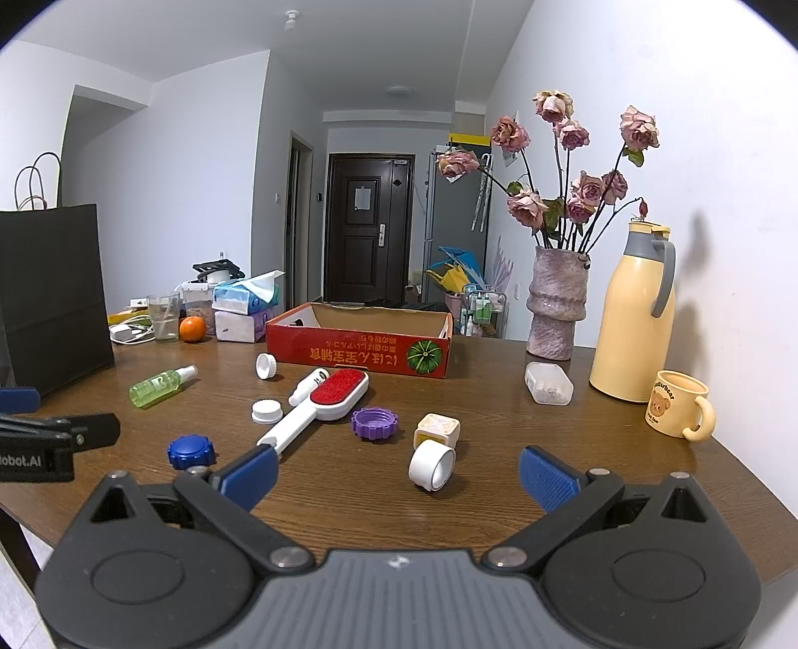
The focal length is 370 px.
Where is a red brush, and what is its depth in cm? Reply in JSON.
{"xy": [339, 393], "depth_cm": 49.7}
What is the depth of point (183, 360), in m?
0.653
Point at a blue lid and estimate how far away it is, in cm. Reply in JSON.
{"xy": [187, 452], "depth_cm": 34.4}
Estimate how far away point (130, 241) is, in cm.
283.6
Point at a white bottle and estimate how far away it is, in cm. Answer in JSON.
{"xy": [317, 377], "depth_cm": 54.5}
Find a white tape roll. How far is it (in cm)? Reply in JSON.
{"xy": [433, 461], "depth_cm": 33.6}
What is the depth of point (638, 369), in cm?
56.0
